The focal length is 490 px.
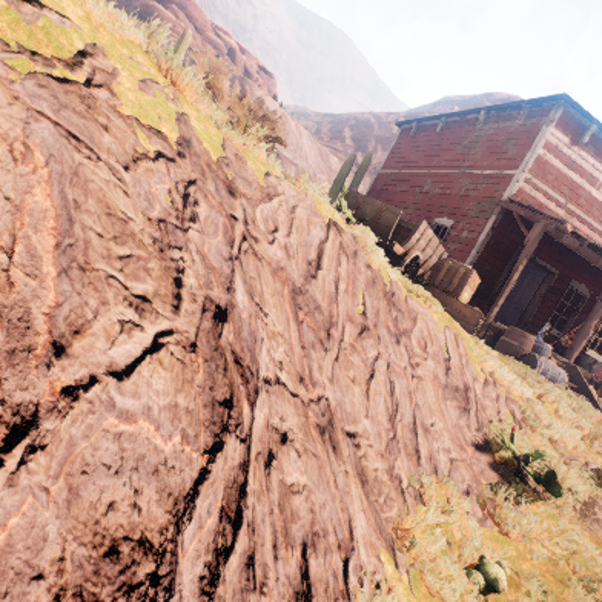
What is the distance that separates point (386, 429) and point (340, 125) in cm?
6437

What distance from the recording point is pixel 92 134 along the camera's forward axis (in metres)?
2.29

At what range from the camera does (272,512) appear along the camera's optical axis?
252 centimetres

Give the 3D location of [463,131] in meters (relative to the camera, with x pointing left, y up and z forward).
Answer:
(-5.38, 5.76, 17.54)

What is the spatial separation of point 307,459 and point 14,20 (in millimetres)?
3048

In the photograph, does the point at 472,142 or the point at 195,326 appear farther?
the point at 472,142

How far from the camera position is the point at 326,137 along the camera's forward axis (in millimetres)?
62055

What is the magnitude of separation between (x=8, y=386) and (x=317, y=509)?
2341 mm

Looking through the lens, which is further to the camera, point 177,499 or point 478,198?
point 478,198

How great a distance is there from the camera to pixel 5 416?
1.22 meters

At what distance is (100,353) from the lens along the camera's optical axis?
1611mm

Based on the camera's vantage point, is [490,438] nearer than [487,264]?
Yes

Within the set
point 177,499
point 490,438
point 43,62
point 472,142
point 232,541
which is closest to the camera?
point 177,499

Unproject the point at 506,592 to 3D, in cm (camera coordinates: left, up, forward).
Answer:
(-171, -247, 435)

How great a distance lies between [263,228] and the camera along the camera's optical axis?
13.5 feet

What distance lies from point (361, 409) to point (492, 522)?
1.93m

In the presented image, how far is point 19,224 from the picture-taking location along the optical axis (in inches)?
58.9

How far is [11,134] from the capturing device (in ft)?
5.34

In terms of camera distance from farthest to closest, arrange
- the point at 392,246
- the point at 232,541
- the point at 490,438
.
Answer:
the point at 392,246 → the point at 490,438 → the point at 232,541

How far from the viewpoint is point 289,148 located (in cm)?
4374

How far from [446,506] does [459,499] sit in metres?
0.46

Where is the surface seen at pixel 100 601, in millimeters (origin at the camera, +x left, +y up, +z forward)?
(560, -834, 1297)

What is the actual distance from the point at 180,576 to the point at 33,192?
141cm
